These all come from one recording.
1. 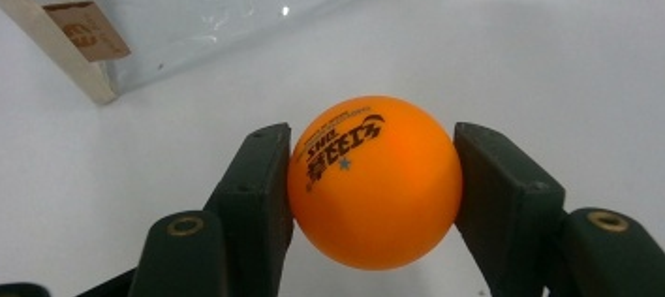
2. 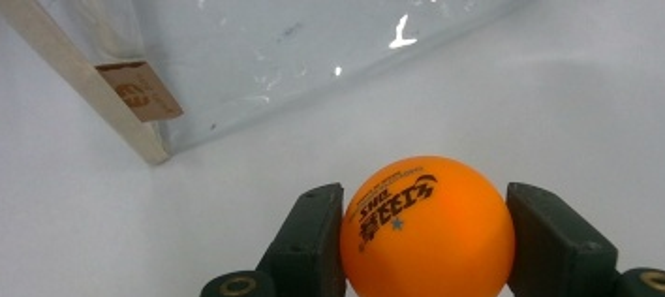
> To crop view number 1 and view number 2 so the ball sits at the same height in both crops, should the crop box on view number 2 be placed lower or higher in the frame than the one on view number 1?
Lower.
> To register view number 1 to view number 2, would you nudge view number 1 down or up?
Down.
